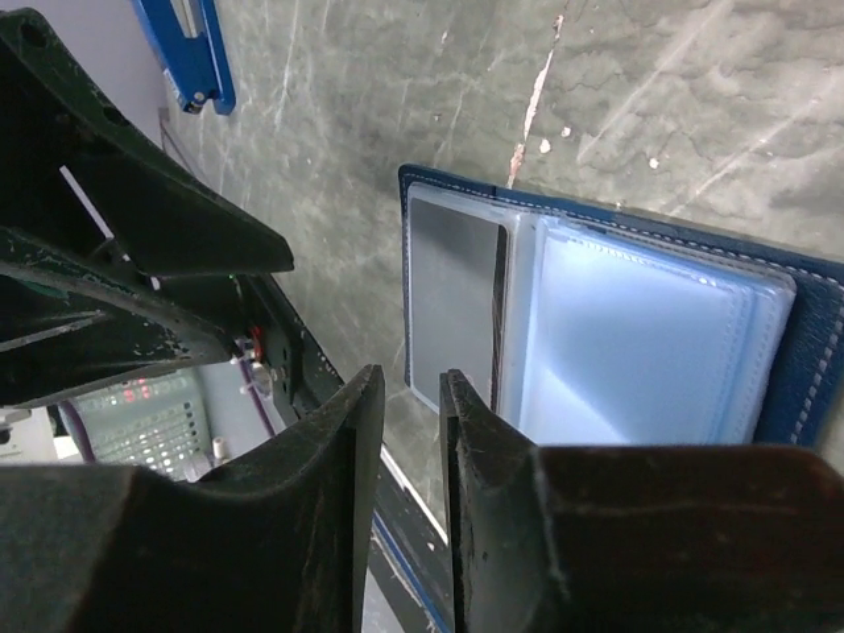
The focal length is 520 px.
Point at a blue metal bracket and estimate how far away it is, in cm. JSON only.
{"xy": [194, 62], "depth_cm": 35.8}
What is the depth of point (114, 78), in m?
0.535
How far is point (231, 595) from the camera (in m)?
0.046
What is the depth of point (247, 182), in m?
0.390
